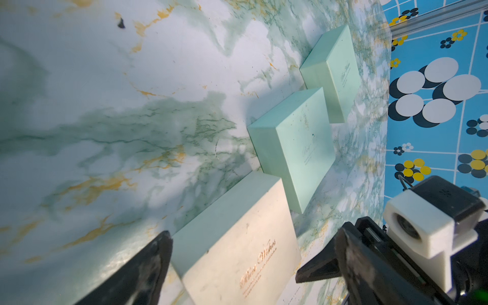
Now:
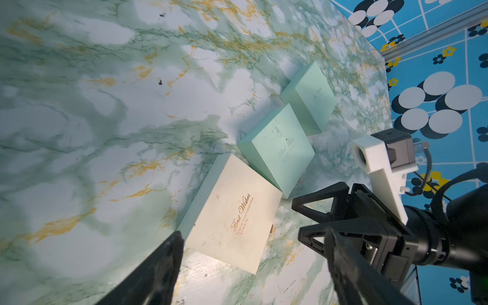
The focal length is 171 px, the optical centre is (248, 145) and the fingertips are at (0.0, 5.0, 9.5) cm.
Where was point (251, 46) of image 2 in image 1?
out of view
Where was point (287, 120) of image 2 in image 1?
[316, 108]
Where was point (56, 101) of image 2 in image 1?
out of view
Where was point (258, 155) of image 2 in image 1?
[282, 156]
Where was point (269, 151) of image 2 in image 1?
[293, 147]
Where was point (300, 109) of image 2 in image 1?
[325, 90]
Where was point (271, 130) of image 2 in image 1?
[299, 118]
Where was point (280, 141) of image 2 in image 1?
[305, 136]
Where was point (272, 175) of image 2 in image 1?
[291, 182]
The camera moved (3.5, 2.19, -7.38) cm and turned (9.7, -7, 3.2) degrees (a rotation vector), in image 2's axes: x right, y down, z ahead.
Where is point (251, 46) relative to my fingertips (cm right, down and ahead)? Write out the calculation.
Match in image 1: out of view, so can't triangulate
Depth: about 27.4 cm
Right of the camera: about 0.4 cm
Down from the camera: about -14.9 cm
From the fingertips = (right, down, depth) - fingertips = (0.4, -14.9, 27.4) - (0.0, 5.0, 9.5) = (0.4, -19.9, 17.9) cm
If I closed now, would that point be between the fingertips? no
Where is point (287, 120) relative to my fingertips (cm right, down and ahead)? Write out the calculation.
Match in image 1: (316, 108)
Lens distortion: small
With the camera's turn undone = (316, 108) rotated by (-9.7, 7, -3.2) degrees = (338, 132)
Shift in x = 338 - 287 = 51 px
Pixels from centre = 338 - 248 = 90 px
Depth = (focal length * move right - pixels from centre * move ahead) / shift = (171 * 3.5 - 90 * (-7.38)) / 51 = (598.5 - (-664.2)) / 51 = 1262.7 / 51 = 24.8 cm
Right of the camera: about 5.5 cm
Down from the camera: about -3.4 cm
From the fingertips = (right, down, depth) - fingertips = (5.5, -3.4, 24.8) - (0.0, 5.0, 9.5) = (5.5, -8.4, 15.3) cm
If I closed now, would that point be between the fingertips? no
